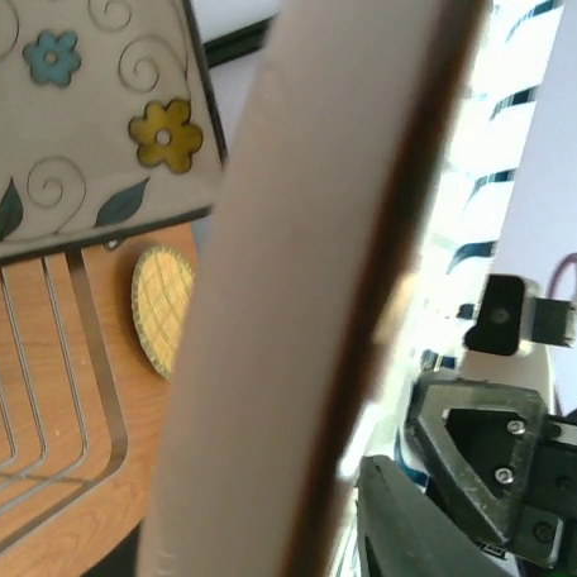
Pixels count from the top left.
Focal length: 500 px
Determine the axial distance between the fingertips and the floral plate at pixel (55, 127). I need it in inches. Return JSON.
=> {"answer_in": 10}
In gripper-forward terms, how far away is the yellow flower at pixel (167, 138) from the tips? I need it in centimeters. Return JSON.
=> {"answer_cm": 26}
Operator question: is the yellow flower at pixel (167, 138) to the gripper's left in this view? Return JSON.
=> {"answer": true}
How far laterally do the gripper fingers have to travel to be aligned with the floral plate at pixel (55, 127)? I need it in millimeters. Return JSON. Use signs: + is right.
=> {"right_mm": -152}
